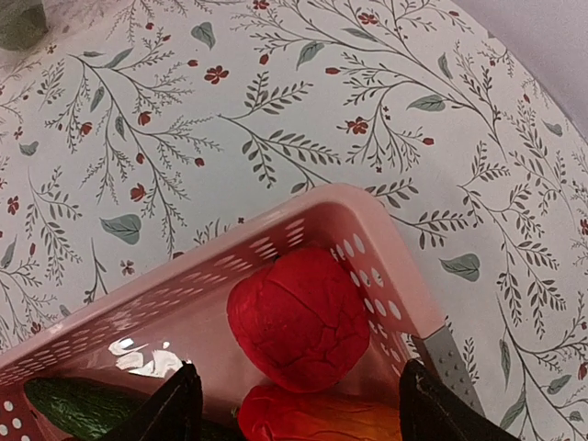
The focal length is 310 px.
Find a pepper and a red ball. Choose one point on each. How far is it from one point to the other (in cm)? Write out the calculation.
Pepper: pixel (274, 413), depth ≈ 13.2 cm
Red ball: pixel (297, 314), depth ≈ 11.7 cm
Difference in the image plane ≈ 5.9 cm
Depth difference = 13.2 − 11.7 = 1.5 cm
Total distance = √(difference in the image plane² + depth difference²) = √(5.9² + 1.5²) = 6.1 cm
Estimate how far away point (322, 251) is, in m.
0.140
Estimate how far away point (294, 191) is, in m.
0.192
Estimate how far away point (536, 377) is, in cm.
17.0
